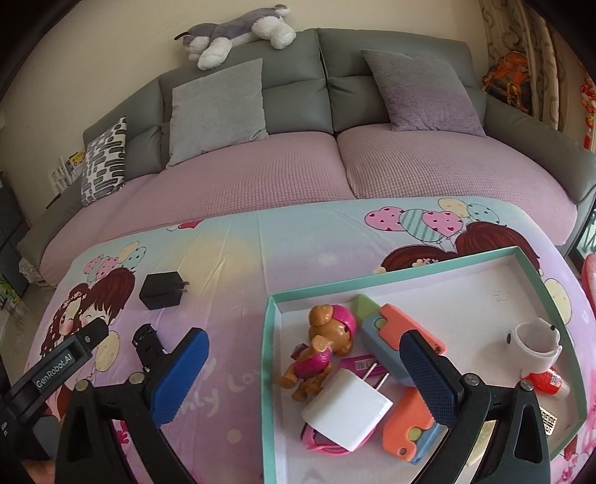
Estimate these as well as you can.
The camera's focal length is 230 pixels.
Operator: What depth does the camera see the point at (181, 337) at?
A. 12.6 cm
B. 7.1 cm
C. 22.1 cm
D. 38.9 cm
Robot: C
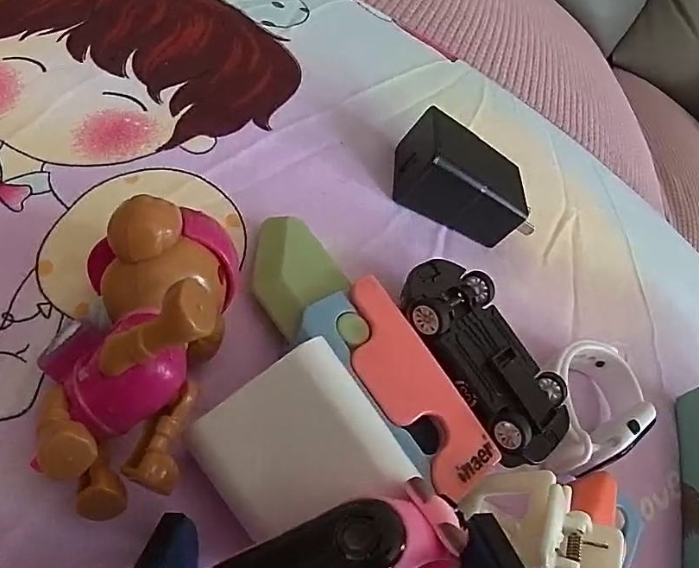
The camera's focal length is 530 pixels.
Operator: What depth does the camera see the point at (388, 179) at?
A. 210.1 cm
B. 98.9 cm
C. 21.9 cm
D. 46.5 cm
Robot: C
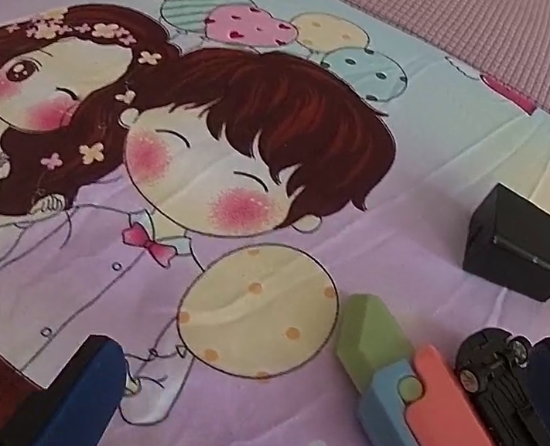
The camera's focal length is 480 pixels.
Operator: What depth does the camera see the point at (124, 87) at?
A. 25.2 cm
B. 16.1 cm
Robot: A
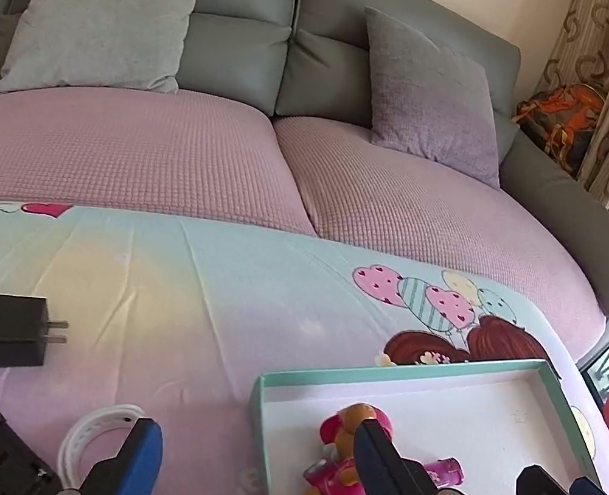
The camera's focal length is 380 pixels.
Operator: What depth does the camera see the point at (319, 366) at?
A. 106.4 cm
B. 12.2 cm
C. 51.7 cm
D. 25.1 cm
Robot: D
